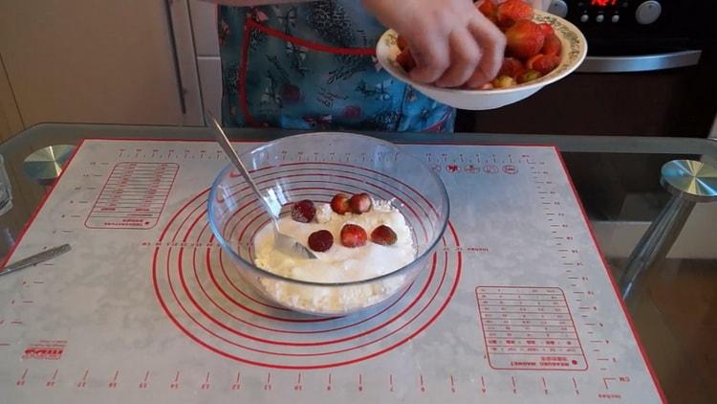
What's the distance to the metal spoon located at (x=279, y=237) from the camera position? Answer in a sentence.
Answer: The distance between the lens and the metal spoon located at (x=279, y=237) is 38.9 inches.
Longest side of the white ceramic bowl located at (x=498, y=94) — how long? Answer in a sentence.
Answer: A ruler laid along the white ceramic bowl located at (x=498, y=94) would read about 7.9 inches.
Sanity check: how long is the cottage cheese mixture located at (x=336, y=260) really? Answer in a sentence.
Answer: The span of the cottage cheese mixture located at (x=336, y=260) along its longest direction is 6.0 inches.
